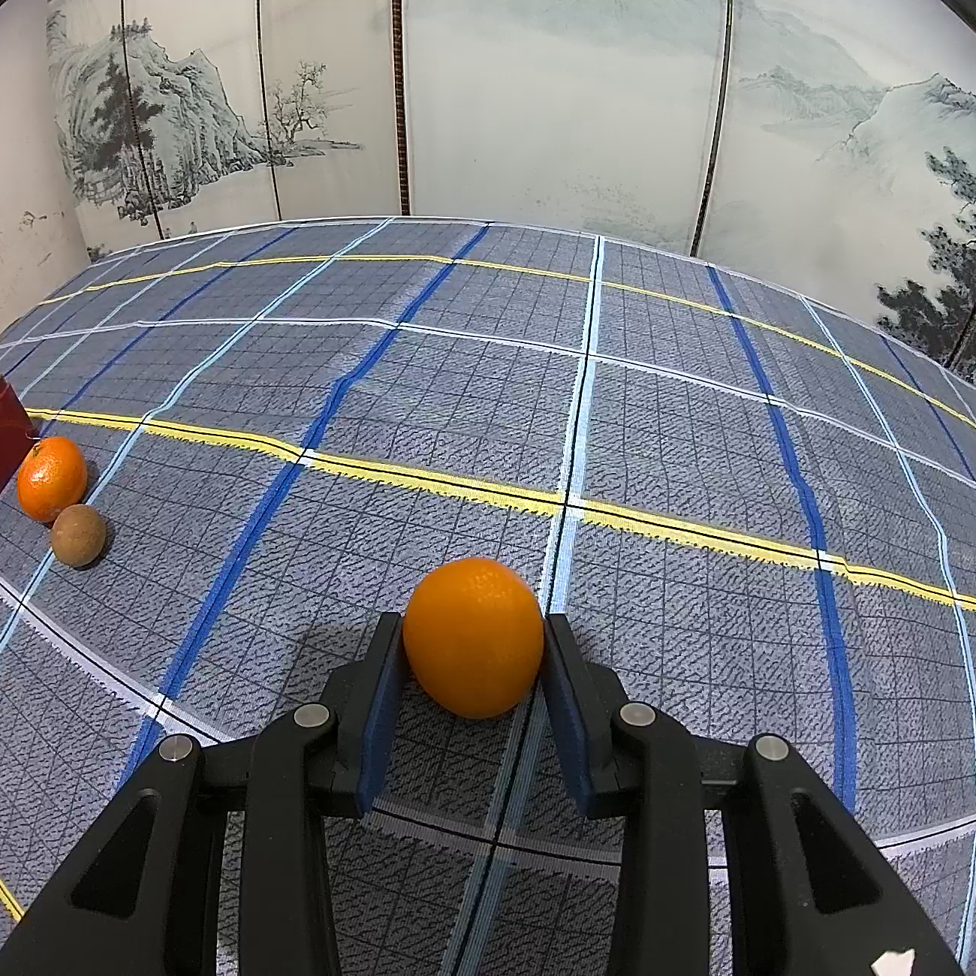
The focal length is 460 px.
Between the orange at (472, 618) and the small brown fruit at (80, 530), what's closest to the camera? The orange
Please work out how wide the orange at (472, 618) is. Roughly 1.3 inches
